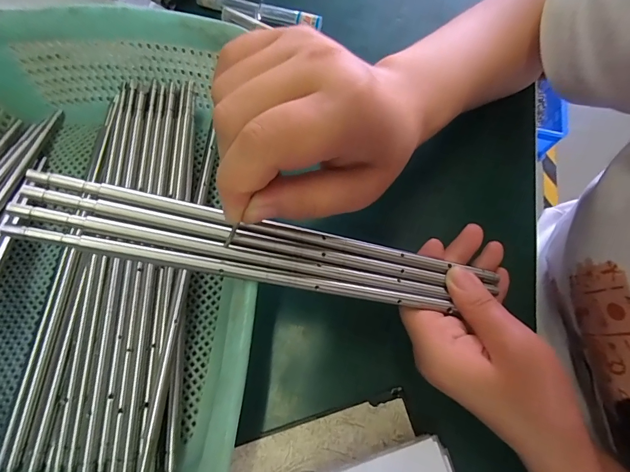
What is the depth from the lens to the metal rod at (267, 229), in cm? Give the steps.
Edges: (26, 175), (498, 282)
True span parallel to the image plane ~ 25.4 cm
Span in the image = sqrt((498 - 26)**2 + (282 - 175)**2) = 484 px
Focal length ~ 380 px
Distance = focal length * true span / span in the image = 380 * 25.4 / 484 = 19.9 cm
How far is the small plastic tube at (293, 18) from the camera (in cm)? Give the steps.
Edges: (256, 12), (322, 25)
True span parallel to the image plane ~ 5.9 cm
Span in the image = sqrt((322 - 256)**2 + (25 - 12)**2) = 67 px
Distance = focal length * true span / span in the image = 380 * 5.9 / 67 = 33.5 cm
